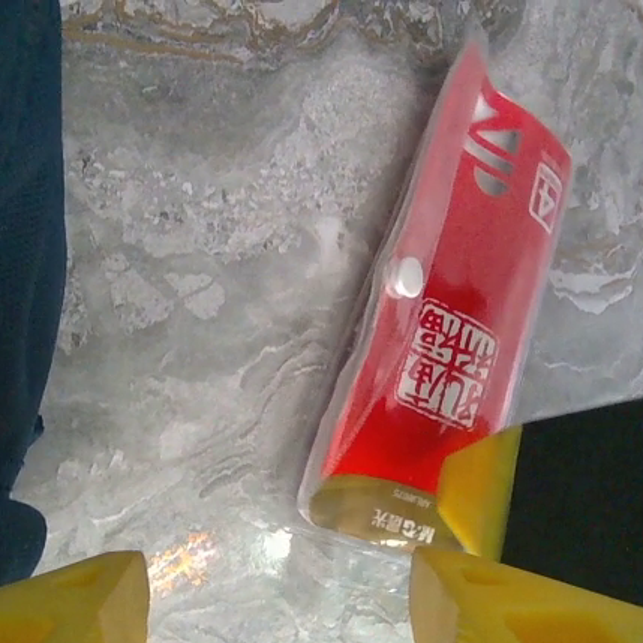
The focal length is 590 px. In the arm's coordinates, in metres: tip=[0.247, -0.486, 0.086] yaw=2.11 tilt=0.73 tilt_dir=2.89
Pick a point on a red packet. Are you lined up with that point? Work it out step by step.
Red packet: pixel (429, 375)
Going straight down, the gripper lands at: (139, 510)
Error right in the picture ≈ 0.093 m
Error up in the picture ≈ 0.034 m
Picture right, in the arm's axes = (cos(yaw), sin(yaw)) = (cos(2.11), sin(2.11)) = (-0.513, 0.858)
Picture up, in the arm's axes = (-sin(yaw), cos(yaw)) = (-0.858, -0.513)
Move = error right · picture right + error up · picture up = 0.093 · (-0.513, 0.858) + 0.034 · (-0.858, -0.513) = (-0.077, 0.062) m
Goal = tip + move = (0.247, -0.486) + (-0.077, 0.062) = (0.170, -0.424) m
Length of the move = √((-0.077)² + 0.062²) = 0.099 m
Lined up (within 0.02 m)? 0.099 ≥ 0.02, so no
